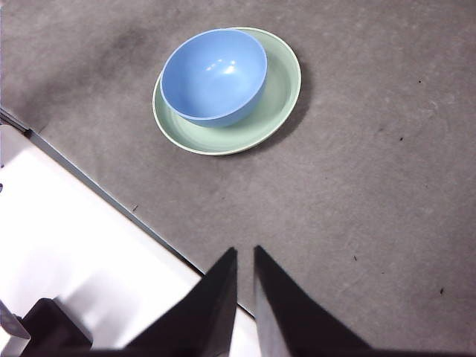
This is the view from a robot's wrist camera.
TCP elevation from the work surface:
24 centimetres
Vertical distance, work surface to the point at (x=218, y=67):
2 centimetres
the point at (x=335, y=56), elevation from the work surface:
0 centimetres
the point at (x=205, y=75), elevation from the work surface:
2 centimetres
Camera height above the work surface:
37 centimetres
